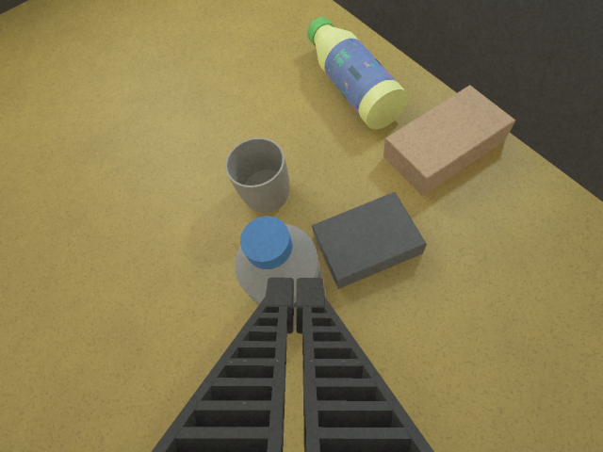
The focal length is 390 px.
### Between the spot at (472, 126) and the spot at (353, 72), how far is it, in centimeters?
12.5 cm

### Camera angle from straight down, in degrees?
28°

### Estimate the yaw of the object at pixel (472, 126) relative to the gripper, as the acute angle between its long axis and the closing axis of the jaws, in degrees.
33°

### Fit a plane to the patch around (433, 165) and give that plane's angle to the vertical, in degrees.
90°

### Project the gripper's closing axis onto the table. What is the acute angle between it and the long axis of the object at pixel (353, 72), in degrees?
63°

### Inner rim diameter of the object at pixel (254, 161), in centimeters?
5.0 cm

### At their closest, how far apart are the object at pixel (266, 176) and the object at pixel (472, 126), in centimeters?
9.6 cm

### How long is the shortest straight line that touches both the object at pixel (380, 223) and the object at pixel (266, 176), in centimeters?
4.3 cm

